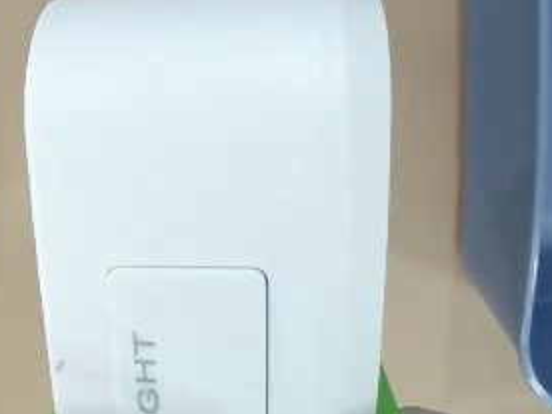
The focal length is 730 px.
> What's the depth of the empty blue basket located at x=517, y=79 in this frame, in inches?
8.9 in
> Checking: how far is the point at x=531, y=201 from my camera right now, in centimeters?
21.7 cm
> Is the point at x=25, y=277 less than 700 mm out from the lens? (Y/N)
Y
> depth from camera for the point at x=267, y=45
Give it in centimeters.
8.5 cm
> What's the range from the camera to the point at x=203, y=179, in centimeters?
8.7 cm
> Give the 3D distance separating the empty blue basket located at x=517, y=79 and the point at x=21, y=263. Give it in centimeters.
21.8 cm
